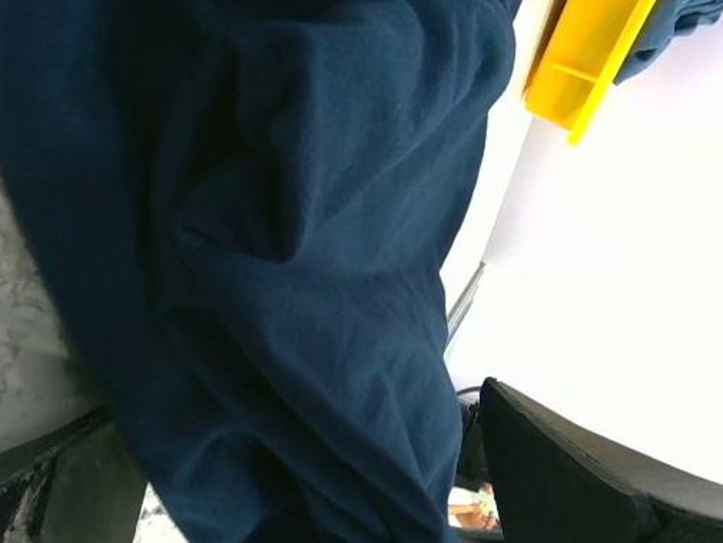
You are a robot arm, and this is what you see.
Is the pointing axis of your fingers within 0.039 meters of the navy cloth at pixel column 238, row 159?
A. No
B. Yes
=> A
